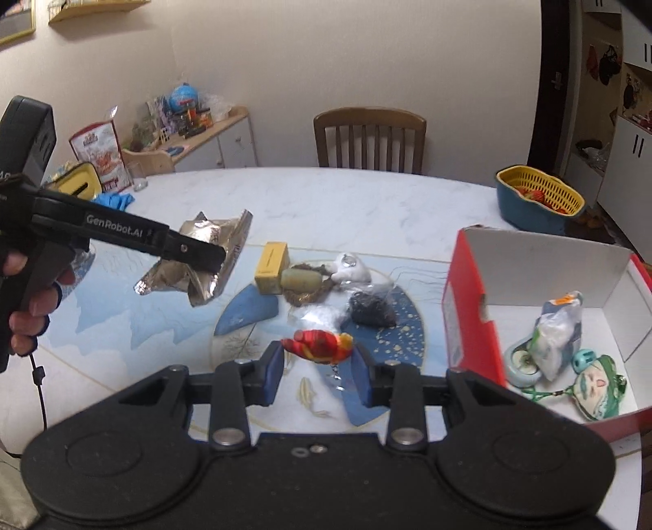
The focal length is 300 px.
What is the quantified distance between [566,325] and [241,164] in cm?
129.6

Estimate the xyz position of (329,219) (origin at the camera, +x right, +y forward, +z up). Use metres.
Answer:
(0.018, 0.516, 0.100)

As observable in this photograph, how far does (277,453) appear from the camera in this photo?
5.2cm

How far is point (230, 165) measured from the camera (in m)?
1.16

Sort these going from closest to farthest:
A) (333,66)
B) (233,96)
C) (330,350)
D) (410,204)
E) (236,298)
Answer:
(330,350) < (236,298) < (410,204) < (333,66) < (233,96)

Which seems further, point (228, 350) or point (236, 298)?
point (236, 298)

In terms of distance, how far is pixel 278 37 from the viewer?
3.179 ft

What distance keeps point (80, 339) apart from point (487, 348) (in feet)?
1.68

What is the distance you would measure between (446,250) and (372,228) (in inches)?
4.94

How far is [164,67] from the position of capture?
3.320 ft

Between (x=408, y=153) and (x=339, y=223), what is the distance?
86.6 centimetres

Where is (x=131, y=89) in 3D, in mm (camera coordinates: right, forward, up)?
(-753, 867, 759)

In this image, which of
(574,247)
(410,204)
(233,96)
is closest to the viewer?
(574,247)

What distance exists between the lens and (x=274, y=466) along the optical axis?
4.9cm

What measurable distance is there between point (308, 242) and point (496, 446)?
17.21 inches

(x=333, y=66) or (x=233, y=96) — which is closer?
(x=333, y=66)

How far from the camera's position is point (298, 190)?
1.994ft

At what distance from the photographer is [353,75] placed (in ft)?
3.43

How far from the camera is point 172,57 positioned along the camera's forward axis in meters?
1.03

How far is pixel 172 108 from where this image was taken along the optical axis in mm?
1083

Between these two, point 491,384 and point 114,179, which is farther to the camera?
point 114,179

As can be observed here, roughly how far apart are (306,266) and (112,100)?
3.534 ft

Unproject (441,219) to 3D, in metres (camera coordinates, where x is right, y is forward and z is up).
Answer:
(0.215, 0.495, 0.103)
